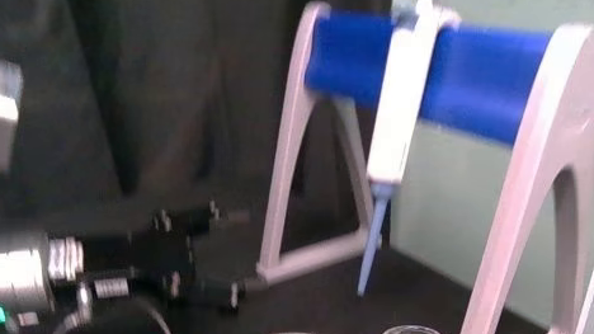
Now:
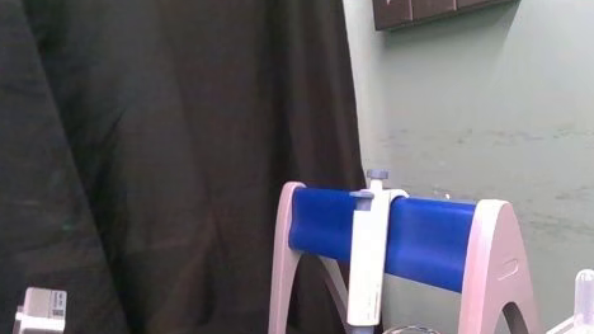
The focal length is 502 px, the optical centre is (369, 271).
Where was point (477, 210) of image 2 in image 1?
[553, 39]
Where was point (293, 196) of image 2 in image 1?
[316, 21]
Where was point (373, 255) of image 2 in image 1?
[409, 94]
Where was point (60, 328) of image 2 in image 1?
[10, 116]
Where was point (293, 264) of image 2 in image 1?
[307, 110]
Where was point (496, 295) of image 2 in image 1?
[556, 153]
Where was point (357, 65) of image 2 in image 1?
out of view
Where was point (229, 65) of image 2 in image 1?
out of view
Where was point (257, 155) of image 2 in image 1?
out of view
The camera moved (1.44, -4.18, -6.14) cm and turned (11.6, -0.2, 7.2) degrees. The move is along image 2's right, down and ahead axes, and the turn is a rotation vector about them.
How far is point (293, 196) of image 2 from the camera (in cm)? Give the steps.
Same point in image 1: (316, 21)
Lens distortion: small
Without the rotation = (316, 21) rotated by (-11.6, 0.2, -7.2) degrees = (299, 145)
Parallax in y = 145 - 196 = -51 px
Pixels from centre = 145 - 271 = -126 px
Depth = (focal length · move down - pixels from centre · move ahead) / parallax = (502 · (-4.18) - (-126) · (-6.14)) / (-51) = (-2098.36 - 773.64) / (-51) = -2872 / (-51) = 56.3 cm
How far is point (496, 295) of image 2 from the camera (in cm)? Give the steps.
Same point in image 1: (556, 153)
Lens distortion: small
Without the rotation = (556, 153) rotated by (-11.6, 0.2, -7.2) degrees = (543, 235)
Parallax in y = 235 - 295 = -60 px
Pixels from centre = 235 - 271 = -36 px
Depth = (focal length · move down - pixels from centre · move ahead) / parallax = (502 · (-4.18) - (-36) · (-6.14)) / (-60) = (-2098.36 - 221.04) / (-60) = -2319.4 / (-60) = 38.7 cm
